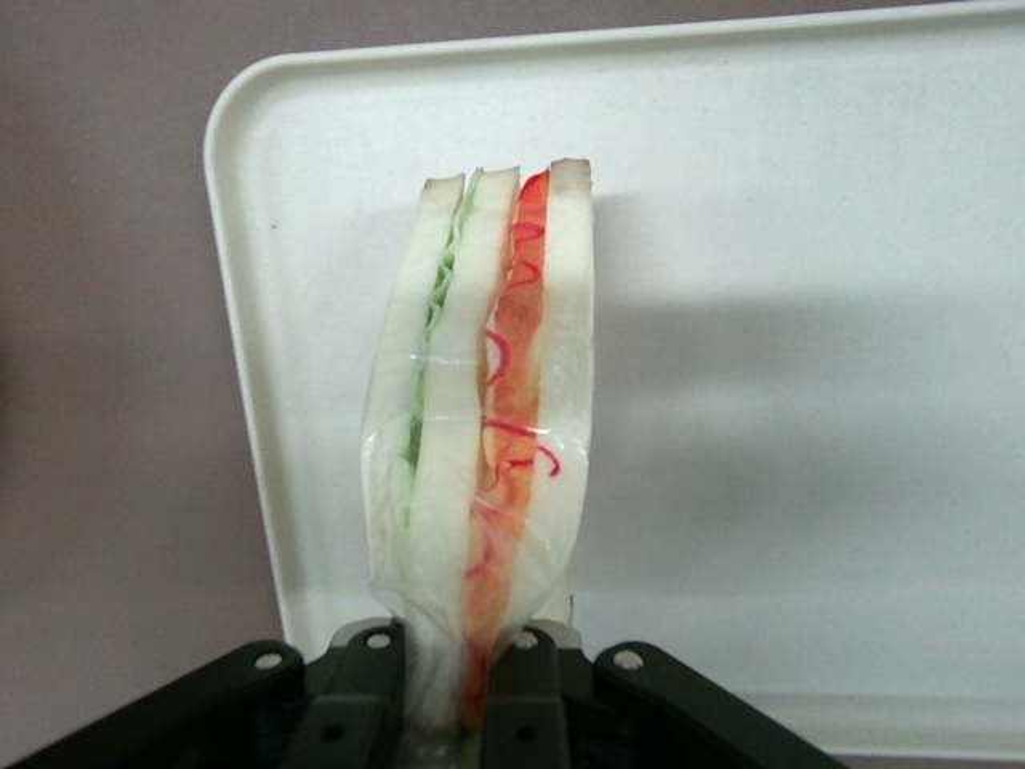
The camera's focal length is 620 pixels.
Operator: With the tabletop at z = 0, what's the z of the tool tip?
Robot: 3.2 in
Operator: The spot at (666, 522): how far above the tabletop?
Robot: 0.0 in
